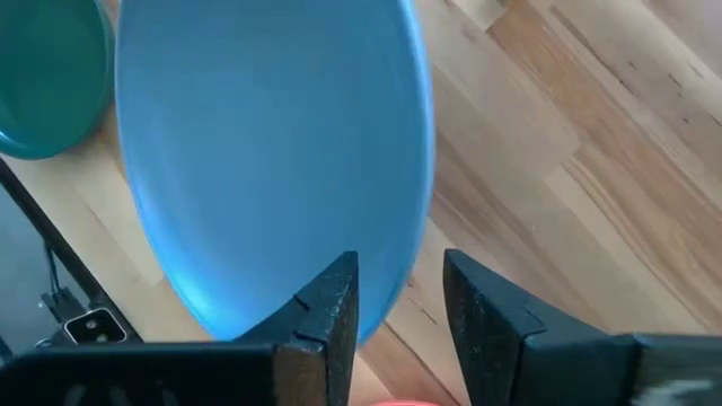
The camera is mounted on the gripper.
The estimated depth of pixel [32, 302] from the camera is 16.2 inches.
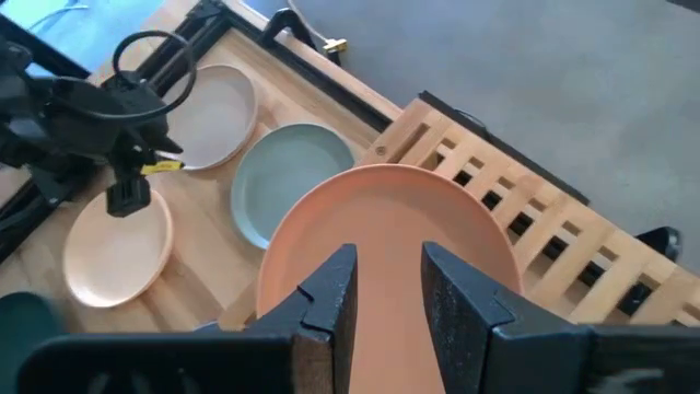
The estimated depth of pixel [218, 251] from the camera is 19.8 inches.
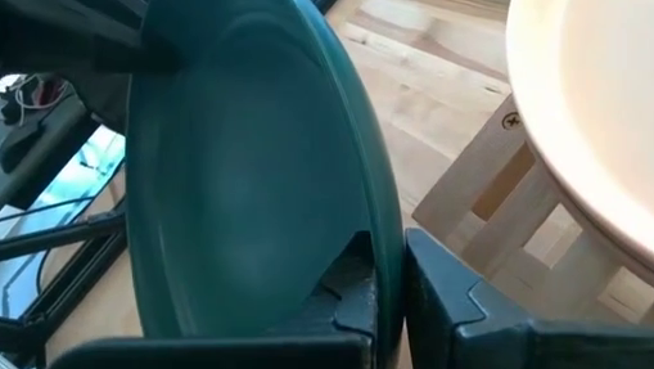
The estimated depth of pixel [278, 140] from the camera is 5.6 inches.
